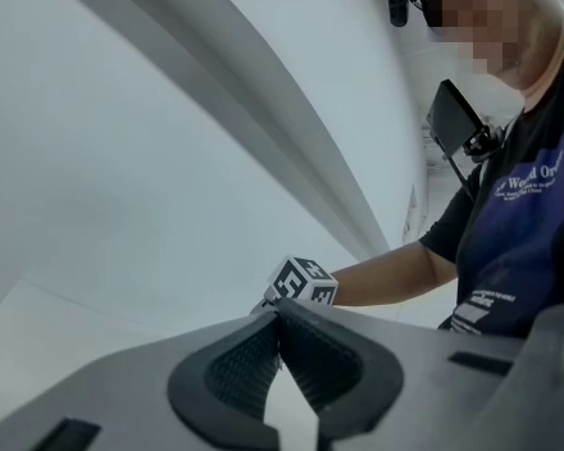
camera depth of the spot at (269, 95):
49.5 centimetres.
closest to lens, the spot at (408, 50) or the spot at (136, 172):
The spot at (136, 172).
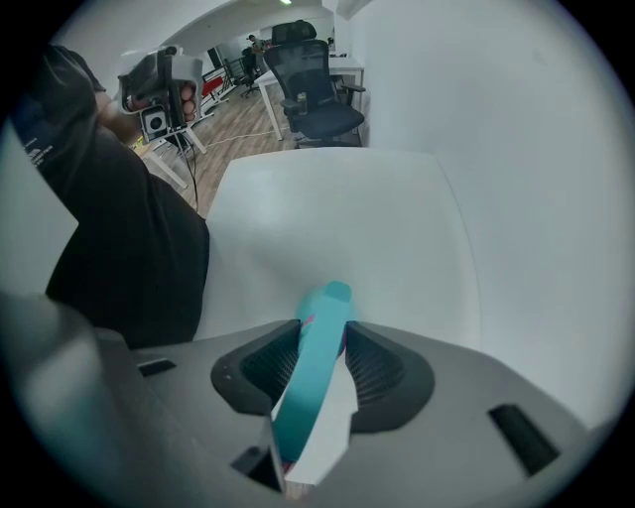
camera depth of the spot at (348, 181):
31.0 centimetres.
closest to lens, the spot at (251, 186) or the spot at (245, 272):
The spot at (245, 272).
